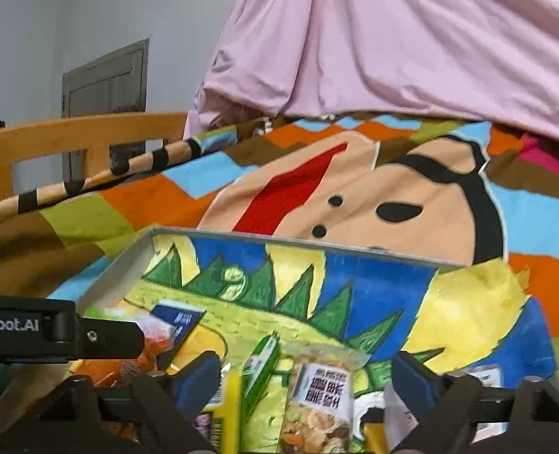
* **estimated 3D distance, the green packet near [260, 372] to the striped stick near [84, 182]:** 36 centimeters.
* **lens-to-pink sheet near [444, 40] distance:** 50 centimeters.
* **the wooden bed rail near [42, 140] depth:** 45 centimeters.
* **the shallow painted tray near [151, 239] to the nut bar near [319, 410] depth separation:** 17 centimeters.
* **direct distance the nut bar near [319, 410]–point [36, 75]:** 246 centimeters.
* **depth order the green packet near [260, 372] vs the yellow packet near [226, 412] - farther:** The green packet.
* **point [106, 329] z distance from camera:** 13 centimeters.
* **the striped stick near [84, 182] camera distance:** 42 centimeters.
